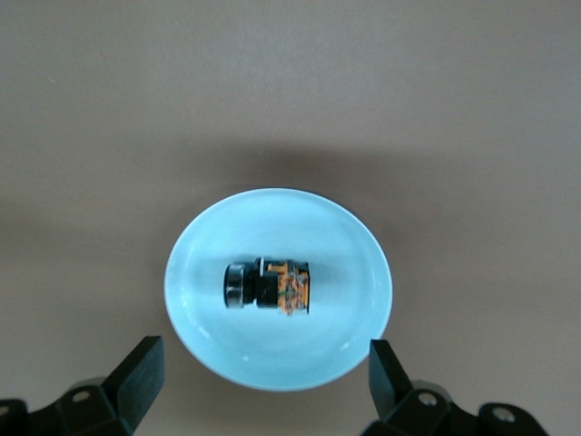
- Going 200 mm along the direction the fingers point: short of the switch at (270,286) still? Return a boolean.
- False
